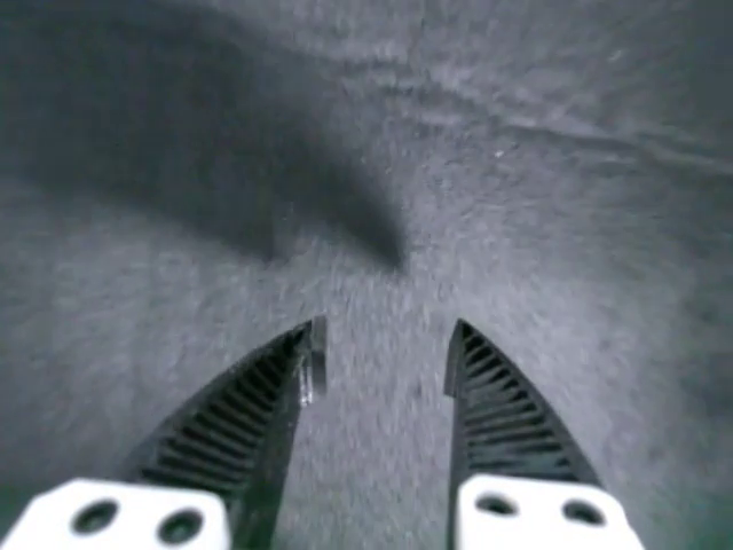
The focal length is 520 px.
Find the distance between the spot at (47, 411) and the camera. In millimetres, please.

157 mm.

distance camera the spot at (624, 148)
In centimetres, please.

13.7 cm.

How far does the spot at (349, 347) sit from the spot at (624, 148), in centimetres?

9.3 cm.

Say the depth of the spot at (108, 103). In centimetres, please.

13.5 cm.

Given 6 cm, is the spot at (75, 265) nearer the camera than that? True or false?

False.

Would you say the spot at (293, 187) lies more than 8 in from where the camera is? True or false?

False.

